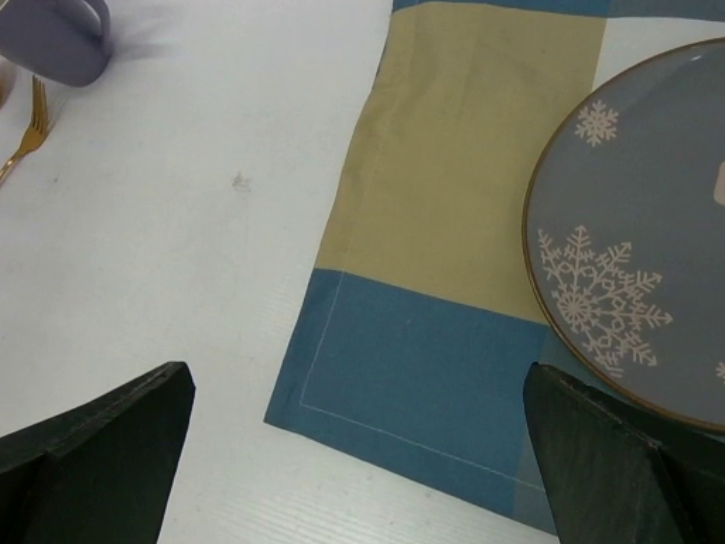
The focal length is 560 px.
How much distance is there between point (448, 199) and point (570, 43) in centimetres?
12.3

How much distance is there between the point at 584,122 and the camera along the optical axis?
32.9 centimetres

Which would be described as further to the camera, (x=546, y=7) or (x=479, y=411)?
(x=546, y=7)

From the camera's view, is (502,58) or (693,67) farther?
(502,58)

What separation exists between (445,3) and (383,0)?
0.054 metres

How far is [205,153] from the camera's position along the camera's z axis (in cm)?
43.9

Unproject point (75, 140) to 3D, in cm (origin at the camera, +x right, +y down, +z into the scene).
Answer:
(-25.5, -11.6, 49.2)

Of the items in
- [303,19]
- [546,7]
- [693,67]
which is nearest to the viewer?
[693,67]

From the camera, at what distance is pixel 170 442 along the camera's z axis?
0.432 feet

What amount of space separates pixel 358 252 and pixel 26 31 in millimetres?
308

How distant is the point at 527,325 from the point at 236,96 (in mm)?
284

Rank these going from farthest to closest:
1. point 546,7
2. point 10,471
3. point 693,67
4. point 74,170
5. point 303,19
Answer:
point 74,170 → point 303,19 → point 546,7 → point 693,67 → point 10,471

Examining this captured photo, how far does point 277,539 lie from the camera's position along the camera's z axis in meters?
0.343

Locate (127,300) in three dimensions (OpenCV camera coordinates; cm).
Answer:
(-18.3, 2.2, 42.9)

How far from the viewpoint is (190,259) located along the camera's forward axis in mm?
419

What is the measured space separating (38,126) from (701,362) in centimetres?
54.9

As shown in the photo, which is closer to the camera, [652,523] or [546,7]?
[652,523]

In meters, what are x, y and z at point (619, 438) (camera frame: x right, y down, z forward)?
(0.043, 0.028, 0.092)

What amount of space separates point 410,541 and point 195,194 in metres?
0.292

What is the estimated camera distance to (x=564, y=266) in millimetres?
316

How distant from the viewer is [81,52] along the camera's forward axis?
0.465 metres

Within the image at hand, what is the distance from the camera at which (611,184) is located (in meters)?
0.322

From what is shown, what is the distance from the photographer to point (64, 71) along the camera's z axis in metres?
0.472
